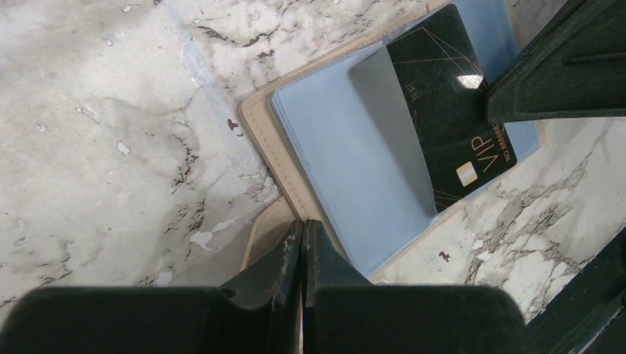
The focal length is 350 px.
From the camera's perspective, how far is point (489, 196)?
0.200m

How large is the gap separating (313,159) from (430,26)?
0.080 m

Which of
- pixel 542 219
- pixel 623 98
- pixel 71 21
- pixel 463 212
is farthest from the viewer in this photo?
pixel 542 219

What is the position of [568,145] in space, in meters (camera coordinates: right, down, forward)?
(0.172, -0.021, 0.225)

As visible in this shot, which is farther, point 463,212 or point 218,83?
point 463,212

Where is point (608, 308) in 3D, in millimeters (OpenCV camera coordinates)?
(242, 107, 271)

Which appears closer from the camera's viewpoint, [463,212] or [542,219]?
[463,212]

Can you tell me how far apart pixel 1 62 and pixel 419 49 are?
151mm

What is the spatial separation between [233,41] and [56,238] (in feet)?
0.306

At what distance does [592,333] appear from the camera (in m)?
0.264

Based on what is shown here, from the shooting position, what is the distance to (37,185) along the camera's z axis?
0.115 m

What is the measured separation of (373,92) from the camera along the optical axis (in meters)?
0.152

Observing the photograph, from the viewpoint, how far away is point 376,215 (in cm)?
16.0

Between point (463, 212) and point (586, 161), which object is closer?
point (463, 212)

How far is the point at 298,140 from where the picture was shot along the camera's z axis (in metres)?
0.144

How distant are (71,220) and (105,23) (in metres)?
0.067

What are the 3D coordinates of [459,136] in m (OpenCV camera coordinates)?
(0.070, -0.019, 0.164)

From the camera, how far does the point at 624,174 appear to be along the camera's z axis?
25.8cm

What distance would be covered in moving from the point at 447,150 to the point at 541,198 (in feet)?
0.347

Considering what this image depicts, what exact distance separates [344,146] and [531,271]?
17.1 cm

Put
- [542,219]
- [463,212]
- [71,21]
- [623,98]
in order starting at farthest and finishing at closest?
[542,219], [463,212], [623,98], [71,21]

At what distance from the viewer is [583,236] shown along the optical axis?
0.246 metres

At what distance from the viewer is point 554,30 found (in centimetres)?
14.0
